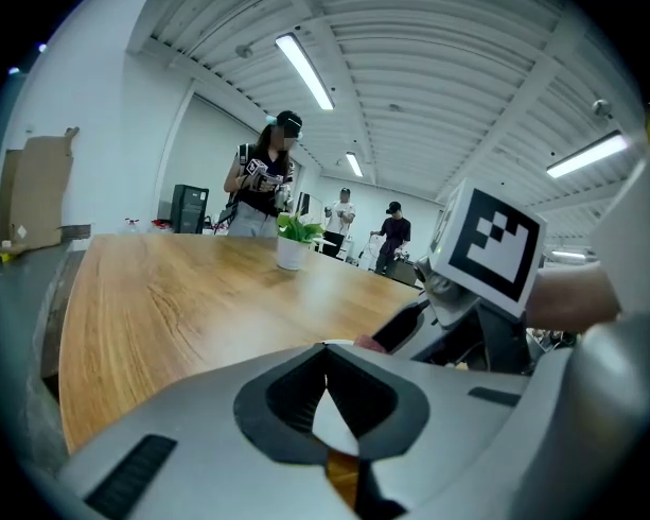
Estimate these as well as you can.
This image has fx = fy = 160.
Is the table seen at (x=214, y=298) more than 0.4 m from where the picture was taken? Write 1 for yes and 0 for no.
0
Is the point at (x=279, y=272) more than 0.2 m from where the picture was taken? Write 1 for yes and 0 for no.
1
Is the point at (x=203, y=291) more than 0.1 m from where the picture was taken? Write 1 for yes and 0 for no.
1
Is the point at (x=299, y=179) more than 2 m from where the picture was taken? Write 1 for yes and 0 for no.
1
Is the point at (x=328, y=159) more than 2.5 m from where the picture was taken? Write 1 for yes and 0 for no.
1
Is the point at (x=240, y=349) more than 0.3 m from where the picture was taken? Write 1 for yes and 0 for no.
0
